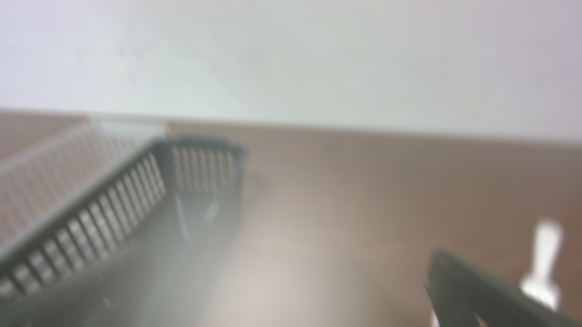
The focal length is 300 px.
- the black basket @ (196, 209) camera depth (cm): 38.0
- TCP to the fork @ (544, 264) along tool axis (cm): 17.1
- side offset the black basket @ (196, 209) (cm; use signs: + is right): -12.0
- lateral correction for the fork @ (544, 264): right
